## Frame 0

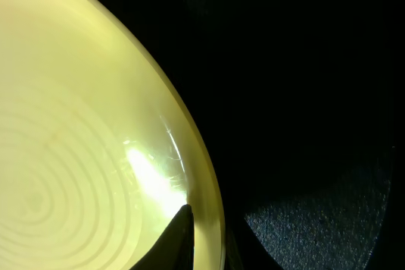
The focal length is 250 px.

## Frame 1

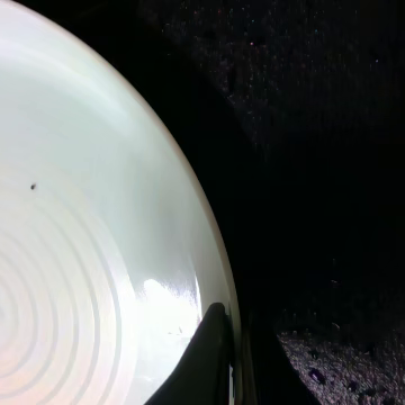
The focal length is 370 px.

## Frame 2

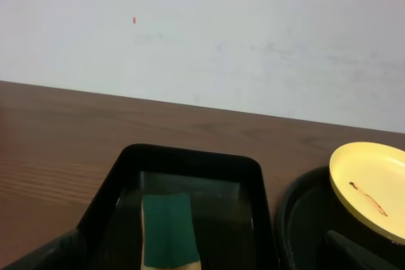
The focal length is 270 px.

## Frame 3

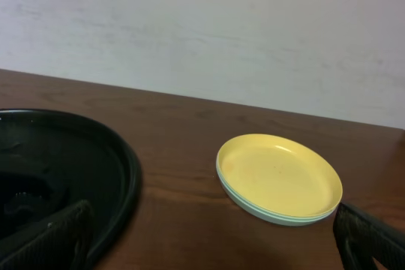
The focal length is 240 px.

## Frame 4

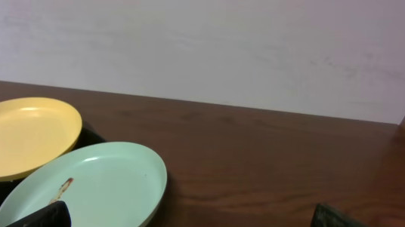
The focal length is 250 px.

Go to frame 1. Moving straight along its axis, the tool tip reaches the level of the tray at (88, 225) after 0.9 inches.
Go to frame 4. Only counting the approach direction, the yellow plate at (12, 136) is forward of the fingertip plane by 10.7 inches.
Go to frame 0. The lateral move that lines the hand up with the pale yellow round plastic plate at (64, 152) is 2.4 inches left.
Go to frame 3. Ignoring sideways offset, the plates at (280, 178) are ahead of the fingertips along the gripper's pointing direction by 9.5 inches.
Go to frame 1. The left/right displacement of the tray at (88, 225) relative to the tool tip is 1.7 inches left.
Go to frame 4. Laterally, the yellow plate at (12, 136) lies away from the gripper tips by 10.9 inches left.
